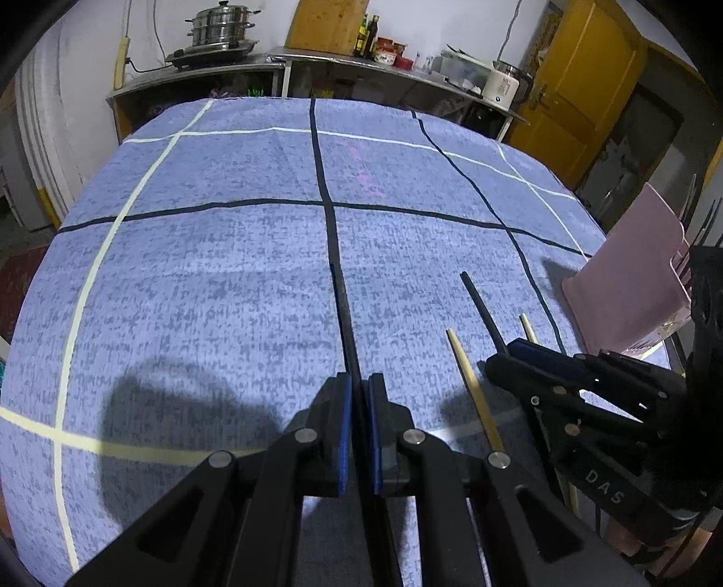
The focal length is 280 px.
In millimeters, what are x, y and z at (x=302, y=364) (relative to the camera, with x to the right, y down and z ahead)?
(-25, 25, 125)

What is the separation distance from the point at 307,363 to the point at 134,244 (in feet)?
0.46

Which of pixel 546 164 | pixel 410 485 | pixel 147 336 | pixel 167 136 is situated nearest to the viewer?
pixel 410 485

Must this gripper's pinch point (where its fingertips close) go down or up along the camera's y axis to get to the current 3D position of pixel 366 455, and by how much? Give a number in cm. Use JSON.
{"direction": "down", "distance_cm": 2.8}

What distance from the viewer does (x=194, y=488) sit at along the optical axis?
52mm

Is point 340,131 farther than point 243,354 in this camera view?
Yes

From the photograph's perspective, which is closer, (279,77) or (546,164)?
(279,77)

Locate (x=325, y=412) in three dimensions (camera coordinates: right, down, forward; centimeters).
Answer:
(-1.1, 3.6, 9.4)

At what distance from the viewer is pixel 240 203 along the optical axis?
0.567 feet

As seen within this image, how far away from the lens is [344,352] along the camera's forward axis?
134mm

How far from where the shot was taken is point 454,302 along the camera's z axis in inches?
6.54

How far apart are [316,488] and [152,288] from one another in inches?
5.24

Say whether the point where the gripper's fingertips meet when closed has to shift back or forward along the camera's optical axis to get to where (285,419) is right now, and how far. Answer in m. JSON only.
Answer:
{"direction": "back", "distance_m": 0.021}

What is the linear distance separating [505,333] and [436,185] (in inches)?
6.23

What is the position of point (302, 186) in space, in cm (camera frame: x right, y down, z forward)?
(-4.3, -9.6, 19.7)

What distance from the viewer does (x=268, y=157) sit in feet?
0.70

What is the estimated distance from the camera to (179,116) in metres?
0.25

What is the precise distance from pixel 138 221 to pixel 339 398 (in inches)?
7.20

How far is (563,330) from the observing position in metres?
0.18

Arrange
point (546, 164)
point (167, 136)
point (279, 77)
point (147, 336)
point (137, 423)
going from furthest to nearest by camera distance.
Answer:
point (546, 164)
point (279, 77)
point (167, 136)
point (147, 336)
point (137, 423)

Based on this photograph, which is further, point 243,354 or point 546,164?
point 546,164

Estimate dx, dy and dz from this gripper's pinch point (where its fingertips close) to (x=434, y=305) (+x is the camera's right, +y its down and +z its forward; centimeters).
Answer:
(4.6, -3.8, 3.1)

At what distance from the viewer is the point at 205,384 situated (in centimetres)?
10.8

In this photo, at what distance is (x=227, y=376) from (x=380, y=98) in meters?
1.48

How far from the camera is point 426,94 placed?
1.10 m

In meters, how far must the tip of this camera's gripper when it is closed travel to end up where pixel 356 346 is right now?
0.02

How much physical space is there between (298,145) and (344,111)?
0.15m
